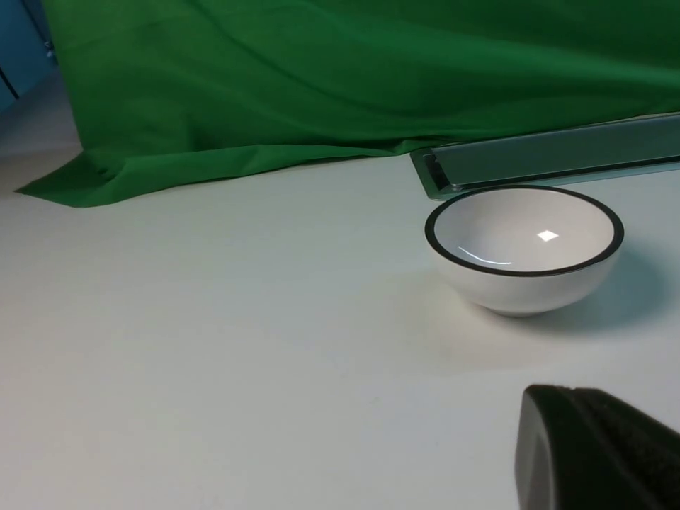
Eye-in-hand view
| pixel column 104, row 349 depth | 41.7 centimetres |
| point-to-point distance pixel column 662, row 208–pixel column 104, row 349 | 41.9 centimetres |
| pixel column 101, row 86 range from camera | 61.3 centimetres |
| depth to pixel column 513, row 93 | 63.6 centimetres |
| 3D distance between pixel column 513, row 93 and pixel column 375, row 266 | 27.8 centimetres |
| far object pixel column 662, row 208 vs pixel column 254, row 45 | pixel column 254, row 45 |
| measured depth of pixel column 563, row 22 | 61.5 centimetres |
